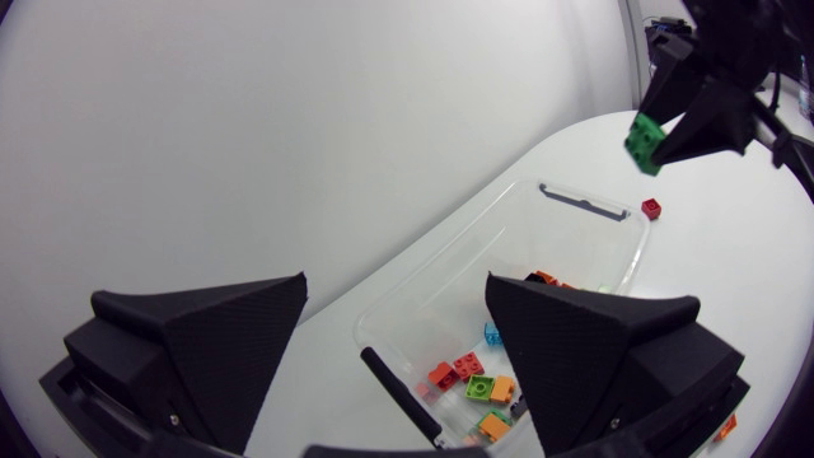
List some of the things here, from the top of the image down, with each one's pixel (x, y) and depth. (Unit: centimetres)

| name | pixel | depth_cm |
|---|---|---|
| clear plastic container | [439, 313] | 31.5 |
| blue toy brick | [491, 335] | 34.4 |
| red toy brick | [467, 365] | 32.8 |
| red toy brick | [444, 375] | 31.9 |
| lime green toy brick | [478, 388] | 29.7 |
| orange toy brick | [503, 391] | 27.1 |
| orange toy brick | [492, 426] | 22.3 |

